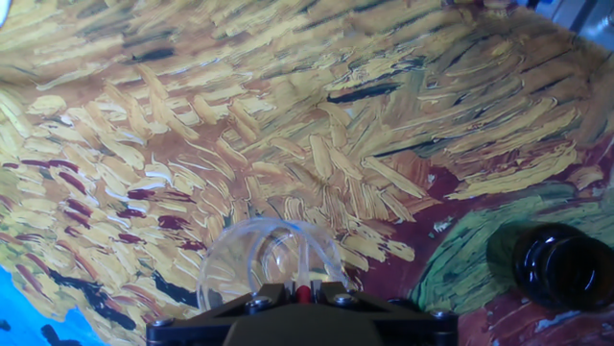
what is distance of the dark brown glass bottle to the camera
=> 25.1 cm
